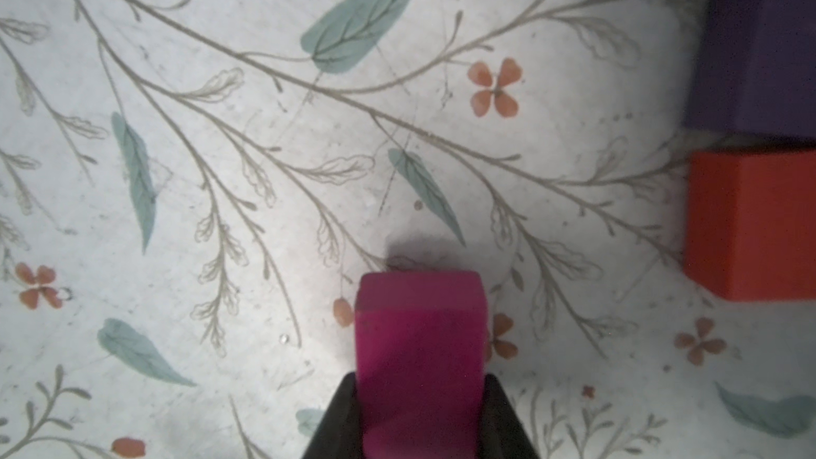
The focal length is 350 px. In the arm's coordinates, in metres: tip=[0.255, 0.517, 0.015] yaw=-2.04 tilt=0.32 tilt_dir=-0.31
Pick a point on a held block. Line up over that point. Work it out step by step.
Held block: at (419, 377)
Where the gripper would land: (426, 395)
Error right in the image ≈ -0.001 m
Error up in the image ≈ 0.015 m
Image right, in the arm's axes = (cos(yaw), sin(yaw)) = (cos(-2.04), sin(-2.04)) = (-0.452, -0.892)
Image up, in the arm's axes = (-sin(yaw), cos(yaw)) = (0.892, -0.452)
Move = error right * image right + error up * image up = -0.001 * (-0.452, -0.892) + 0.015 * (0.892, -0.452) = (0.014, -0.006) m
New position = tip + move = (0.255, 0.517) + (0.014, -0.006) = (0.269, 0.511) m
Distance to move = sqrt(0.014^2 + (-0.006)^2) = 0.015 m
Lined up already (within 0.02 m)? 0.015 < 0.02, so yes
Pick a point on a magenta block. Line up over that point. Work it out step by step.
Magenta block: at (419, 338)
Where the gripper would land: (426, 395)
Error right in the image ≈ -0.001 m
Error up in the image ≈ 0.024 m
Image right, in the arm's axes = (cos(yaw), sin(yaw)) = (cos(-2.04), sin(-2.04)) = (-0.452, -0.892)
Image up, in the arm's axes = (-sin(yaw), cos(yaw)) = (0.892, -0.452)
Move = error right * image right + error up * image up = -0.001 * (-0.452, -0.892) + 0.024 * (0.892, -0.452) = (0.022, -0.010) m
New position = tip + move = (0.255, 0.517) + (0.022, -0.010) = (0.277, 0.507) m
Distance to move = sqrt(0.022^2 + (-0.010)^2) = 0.024 m
Lined up already (within 0.02 m)? 0.024 >= 0.02, so no
